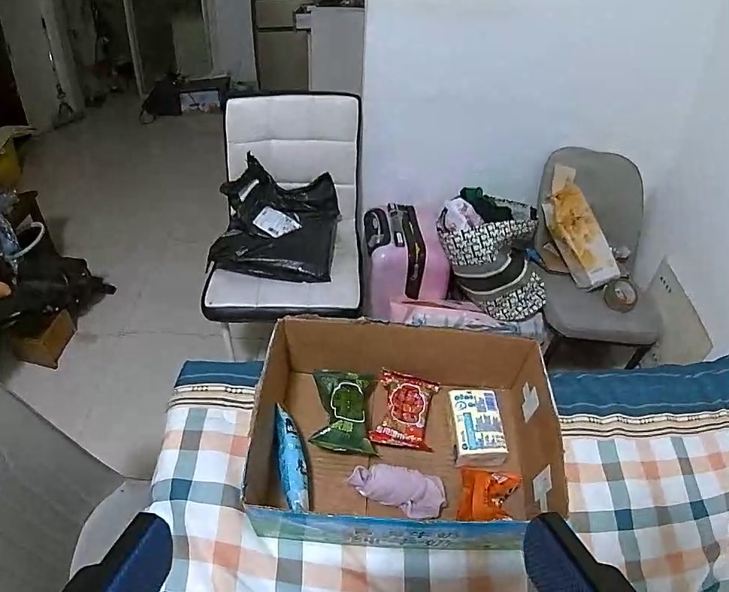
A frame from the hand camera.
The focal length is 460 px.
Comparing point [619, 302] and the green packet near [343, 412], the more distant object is point [619, 302].
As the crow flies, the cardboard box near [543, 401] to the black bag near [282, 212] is 98.8 centimeters.
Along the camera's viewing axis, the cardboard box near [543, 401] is 52.3 centimeters out.
